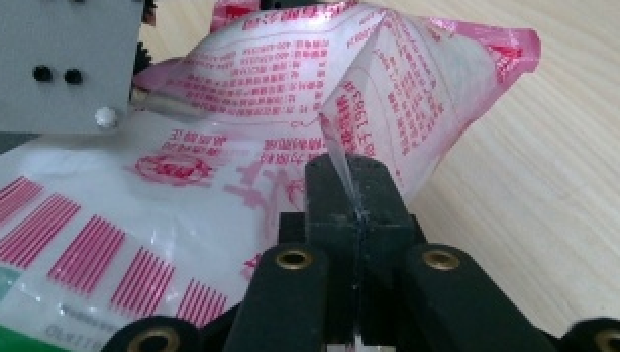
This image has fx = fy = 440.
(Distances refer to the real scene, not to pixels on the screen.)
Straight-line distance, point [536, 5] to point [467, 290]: 331 millimeters.
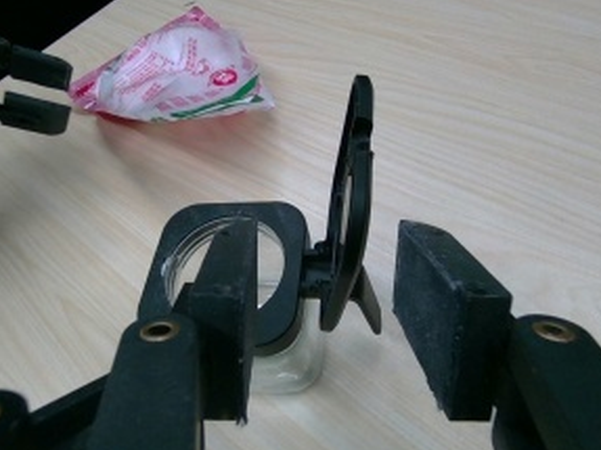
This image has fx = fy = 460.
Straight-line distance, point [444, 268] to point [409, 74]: 332 millimeters.
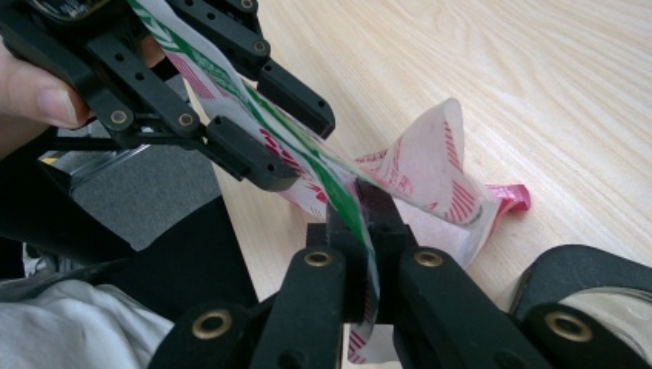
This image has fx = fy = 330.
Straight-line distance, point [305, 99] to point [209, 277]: 256 millimeters.
